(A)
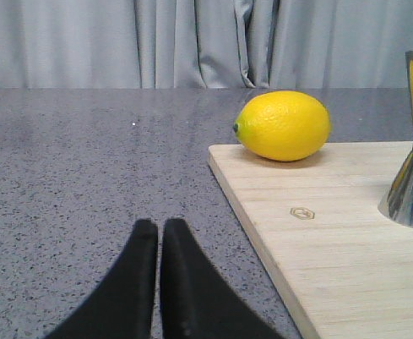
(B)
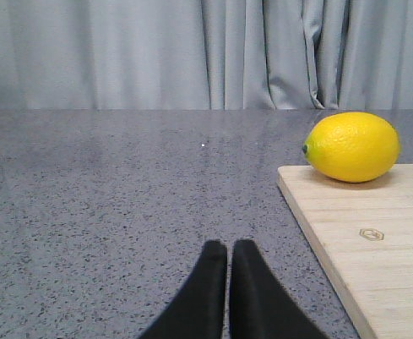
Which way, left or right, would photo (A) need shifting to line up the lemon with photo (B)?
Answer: right
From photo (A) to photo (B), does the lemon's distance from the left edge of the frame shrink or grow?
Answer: grow
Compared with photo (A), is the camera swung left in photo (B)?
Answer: yes
